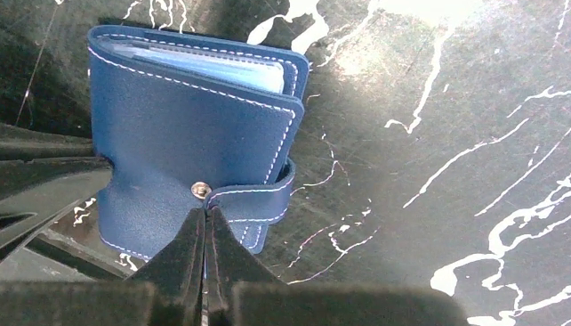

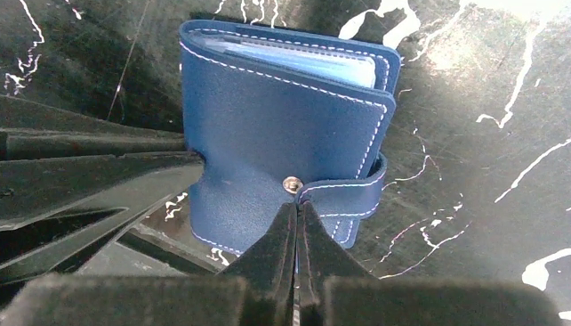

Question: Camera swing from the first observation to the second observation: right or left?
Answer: left

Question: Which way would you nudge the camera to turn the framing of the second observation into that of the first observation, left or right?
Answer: right

